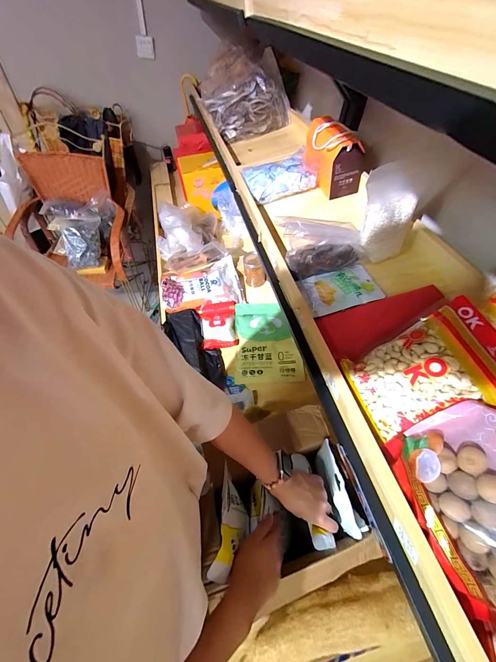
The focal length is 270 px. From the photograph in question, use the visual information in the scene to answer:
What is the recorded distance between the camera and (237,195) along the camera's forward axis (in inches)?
33.23

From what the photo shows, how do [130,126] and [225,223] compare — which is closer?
[225,223]

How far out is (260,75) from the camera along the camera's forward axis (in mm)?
1019

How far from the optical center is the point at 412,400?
368mm

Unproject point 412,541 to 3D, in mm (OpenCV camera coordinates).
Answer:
(186, 238, 311)

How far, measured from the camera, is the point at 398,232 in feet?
1.822

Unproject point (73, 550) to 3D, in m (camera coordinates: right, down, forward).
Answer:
(-0.118, 0.148, 0.185)

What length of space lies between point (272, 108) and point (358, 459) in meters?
1.238

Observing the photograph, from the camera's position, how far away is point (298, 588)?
1.508 ft

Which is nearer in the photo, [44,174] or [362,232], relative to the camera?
[362,232]

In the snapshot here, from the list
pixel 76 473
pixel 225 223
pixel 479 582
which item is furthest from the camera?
pixel 225 223

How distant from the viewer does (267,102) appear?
1045 millimetres

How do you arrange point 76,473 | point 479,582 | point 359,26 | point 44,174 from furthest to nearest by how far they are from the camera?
point 44,174
point 359,26
point 479,582
point 76,473

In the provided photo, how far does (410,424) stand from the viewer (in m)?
0.360

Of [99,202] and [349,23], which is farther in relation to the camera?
[99,202]

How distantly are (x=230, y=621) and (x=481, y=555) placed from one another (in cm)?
29.5

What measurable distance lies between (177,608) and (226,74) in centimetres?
169.7

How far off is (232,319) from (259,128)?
29.73 inches

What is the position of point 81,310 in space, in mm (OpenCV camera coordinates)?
(-130, -16, 213)

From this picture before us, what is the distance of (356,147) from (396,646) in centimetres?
109.8

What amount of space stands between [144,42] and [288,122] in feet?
3.895

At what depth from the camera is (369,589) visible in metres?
0.531

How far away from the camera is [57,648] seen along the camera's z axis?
0.160 metres
